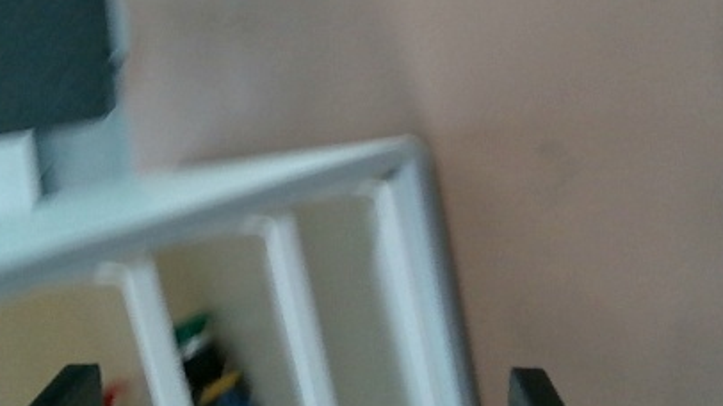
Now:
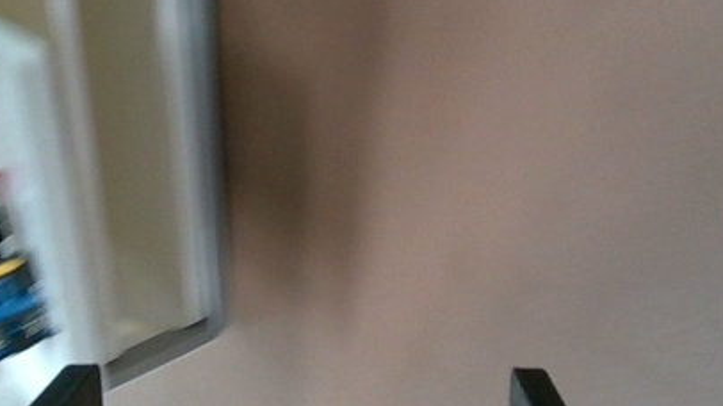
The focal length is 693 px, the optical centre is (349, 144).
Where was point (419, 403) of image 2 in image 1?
out of view
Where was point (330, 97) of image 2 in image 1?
[652, 287]
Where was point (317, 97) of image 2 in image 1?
[630, 291]
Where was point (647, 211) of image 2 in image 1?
out of view
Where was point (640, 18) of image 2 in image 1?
out of view
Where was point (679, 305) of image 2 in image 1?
out of view
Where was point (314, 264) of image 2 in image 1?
out of view
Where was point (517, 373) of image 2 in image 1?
on the gripper
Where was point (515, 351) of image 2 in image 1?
out of view
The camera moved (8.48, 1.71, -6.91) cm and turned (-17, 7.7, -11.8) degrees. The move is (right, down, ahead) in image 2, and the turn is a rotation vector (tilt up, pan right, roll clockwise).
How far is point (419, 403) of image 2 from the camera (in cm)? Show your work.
Match in image 1: out of view, so can't triangulate
Depth ≈ 35.7 cm
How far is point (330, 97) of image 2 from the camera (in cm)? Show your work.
Match in image 1: (652, 287)
Lens distortion: small
With the camera's turn undone = (652, 287) rotated by (17, -7.7, 11.8) degrees = (528, 124)
Parallax in x = 528 - 330 = 198 px
Pixels from centre = 528 - 349 = 179 px
Depth = (focal length · move right - pixels from centre · move ahead) / parallax = (693 · 8.48 - 179 · (-6.91)) / 198 = (5876.64 - (-1236.89)) / 198 = 7113.53 / 198 = 35.9 cm
